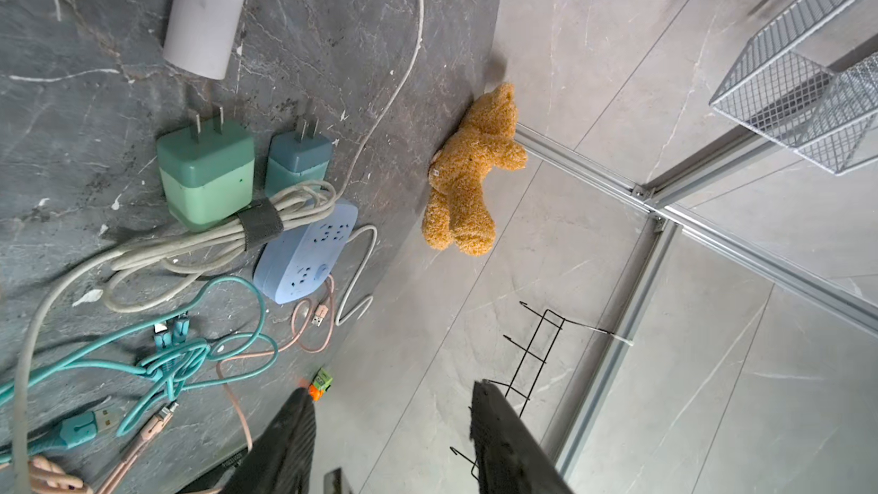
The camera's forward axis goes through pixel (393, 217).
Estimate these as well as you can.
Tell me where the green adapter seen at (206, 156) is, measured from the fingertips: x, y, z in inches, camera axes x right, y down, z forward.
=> (-3.6, -2.9, 3.0)
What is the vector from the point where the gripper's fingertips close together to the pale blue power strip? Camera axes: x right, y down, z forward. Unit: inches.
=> (-3.1, -0.6, 8.1)
